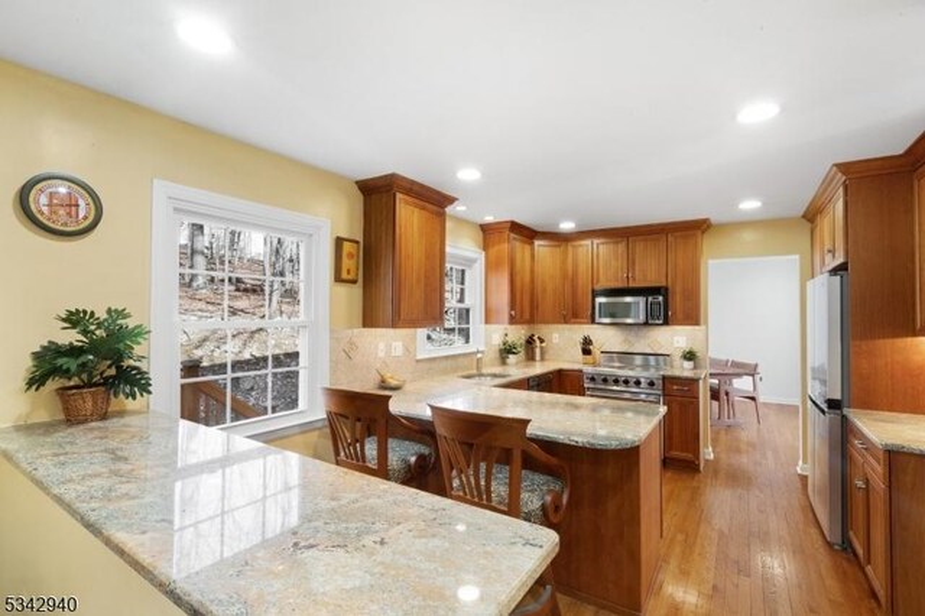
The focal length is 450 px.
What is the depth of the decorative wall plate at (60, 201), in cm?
187.1
